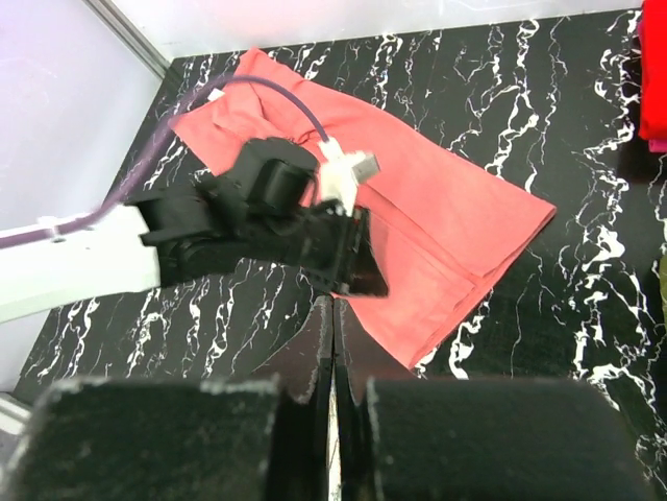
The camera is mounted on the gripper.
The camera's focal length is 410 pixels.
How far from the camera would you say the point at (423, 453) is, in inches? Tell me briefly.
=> The point at (423, 453) lies at roughly 1.2 inches from the camera.
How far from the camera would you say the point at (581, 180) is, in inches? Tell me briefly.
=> The point at (581, 180) lies at roughly 19.1 inches from the camera.
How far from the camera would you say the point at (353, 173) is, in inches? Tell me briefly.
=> The point at (353, 173) lies at roughly 17.2 inches from the camera.
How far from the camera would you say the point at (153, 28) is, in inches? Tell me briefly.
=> The point at (153, 28) lies at roughly 32.7 inches from the camera.
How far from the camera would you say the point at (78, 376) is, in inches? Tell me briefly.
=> The point at (78, 376) lies at roughly 25.4 inches from the camera.
